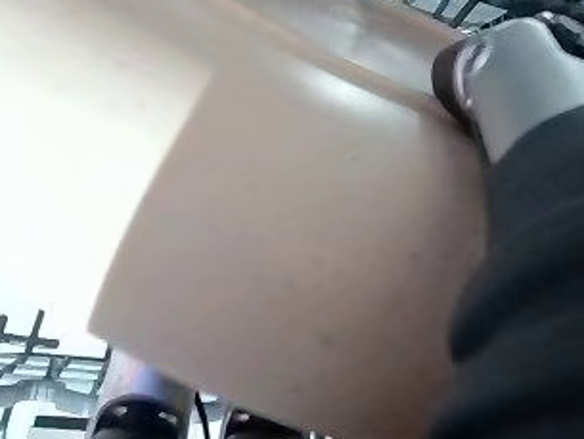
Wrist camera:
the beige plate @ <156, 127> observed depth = 80 millimetres
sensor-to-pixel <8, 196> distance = 84 millimetres
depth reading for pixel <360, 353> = 80 millimetres
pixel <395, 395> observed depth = 81 millimetres
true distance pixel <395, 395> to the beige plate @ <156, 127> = 49 millimetres
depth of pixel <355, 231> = 80 millimetres
